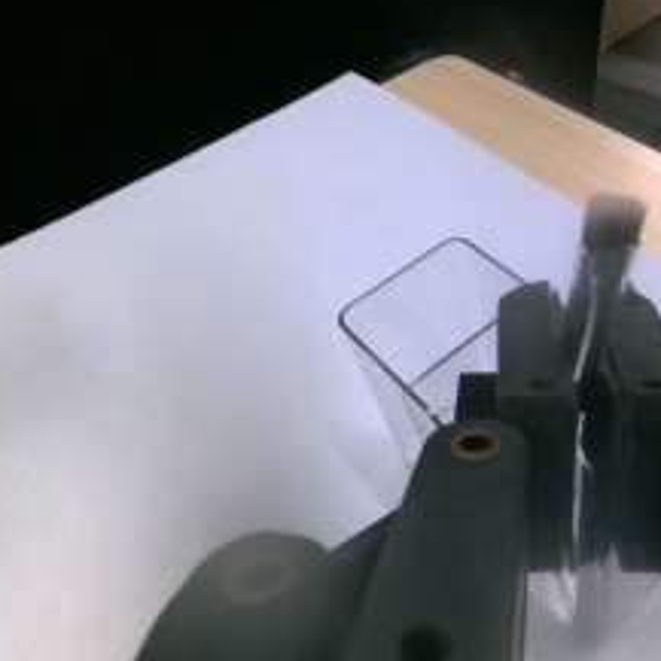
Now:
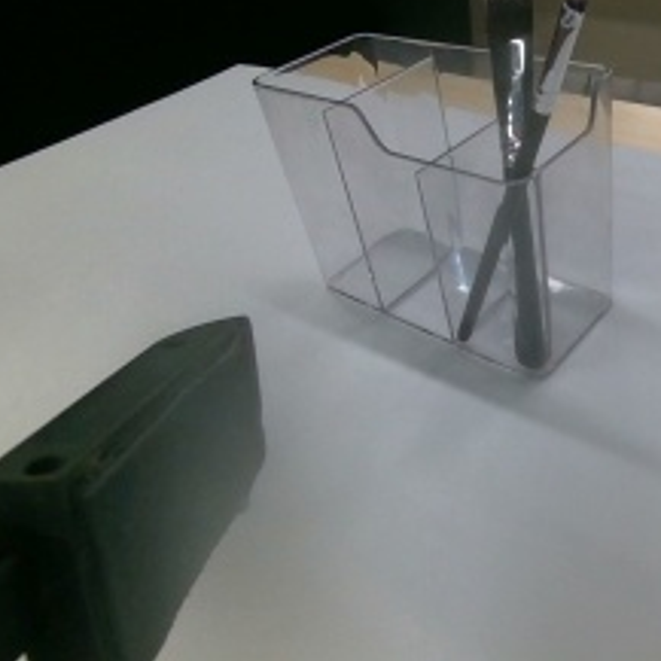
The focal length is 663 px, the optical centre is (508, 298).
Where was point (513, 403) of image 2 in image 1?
out of view
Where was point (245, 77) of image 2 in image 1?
[352, 97]
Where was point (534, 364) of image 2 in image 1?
[583, 640]
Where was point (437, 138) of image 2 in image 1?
hidden
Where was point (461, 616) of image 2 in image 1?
out of view
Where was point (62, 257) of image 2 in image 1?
[166, 343]
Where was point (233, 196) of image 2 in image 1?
[325, 289]
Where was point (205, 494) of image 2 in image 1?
on the gripper
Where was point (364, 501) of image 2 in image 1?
out of view
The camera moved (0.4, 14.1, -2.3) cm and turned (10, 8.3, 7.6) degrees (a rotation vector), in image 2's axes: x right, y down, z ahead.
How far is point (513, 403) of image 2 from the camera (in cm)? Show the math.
In image 1: out of view, so can't triangulate
Estimated depth ≈ 24.1 cm
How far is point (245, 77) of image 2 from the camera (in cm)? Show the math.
In image 1: (352, 97)
Lens distortion: small
With the camera's turn undone = (352, 97) rotated by (-10, -8.3, -7.6) degrees = (235, 240)
Disparity in y = 240 - 77 = 163 px
Pixels from centre = 240 - 298 = -58 px
Depth = (focal length · move down - pixels from centre · move ahead) / disparity = (663 · 14.1 - (-58) · (-2.3)) / 163 = (9348.3 - 133.4) / 163 = 9214.9 / 163 = 56.5 cm
